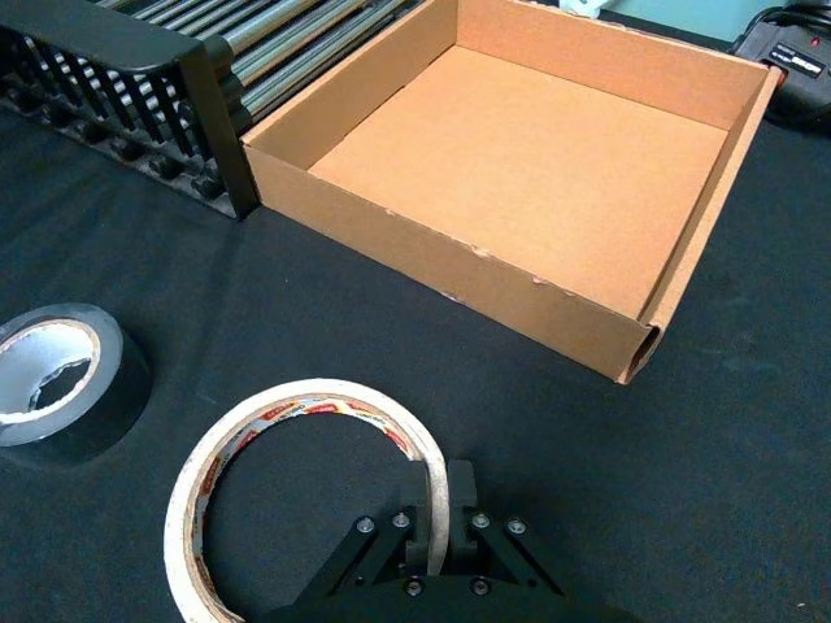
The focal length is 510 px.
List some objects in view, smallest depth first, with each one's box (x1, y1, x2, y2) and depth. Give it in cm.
1. black tape roll: [0, 304, 152, 465]; 20.9 cm
2. cardboard box: [244, 0, 779, 383]; 27.5 cm
3. black power adapter: [731, 0, 831, 131]; 27.7 cm

